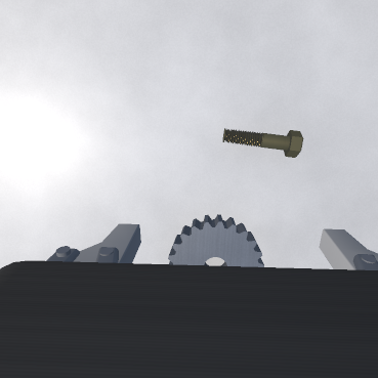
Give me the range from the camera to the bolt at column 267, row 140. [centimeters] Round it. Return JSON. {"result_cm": 14}
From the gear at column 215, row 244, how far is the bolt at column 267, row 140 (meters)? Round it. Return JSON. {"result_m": 0.06}
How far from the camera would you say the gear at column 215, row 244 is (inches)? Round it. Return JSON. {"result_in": 6}
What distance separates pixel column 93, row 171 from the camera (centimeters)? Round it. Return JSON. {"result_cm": 16}
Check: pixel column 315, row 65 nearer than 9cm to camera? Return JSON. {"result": false}
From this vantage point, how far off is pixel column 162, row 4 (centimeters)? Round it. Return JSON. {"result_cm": 15}
